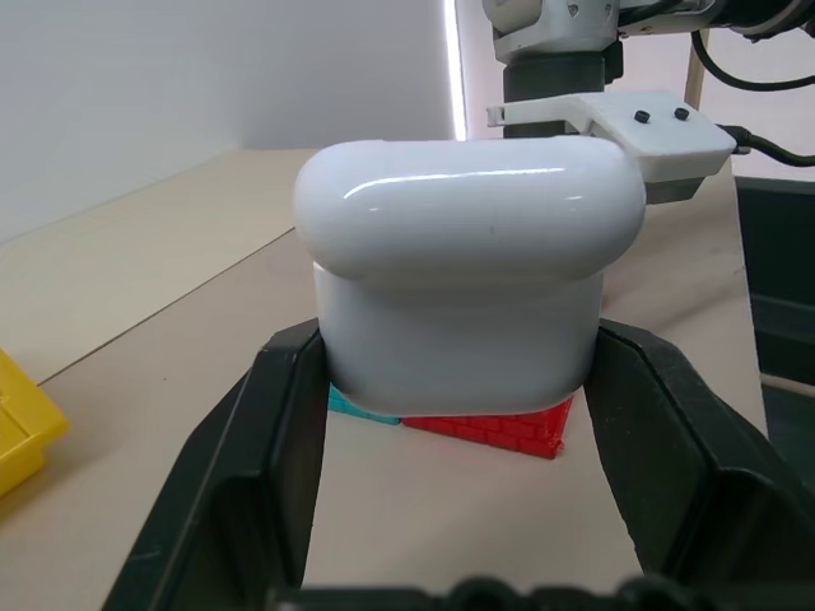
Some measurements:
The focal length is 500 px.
- Could you tell me the width of the case at pixel column 465, row 273, in meters? Use a full sentence.
- The width across the case at pixel column 465, row 273 works out to 0.047 meters.
- Estimate the distance between the camera and the case at pixel column 465, row 273. Report lengths in meters. Use a full sentence.
- In camera coordinates, the case at pixel column 465, row 273 has a depth of 0.073 meters.
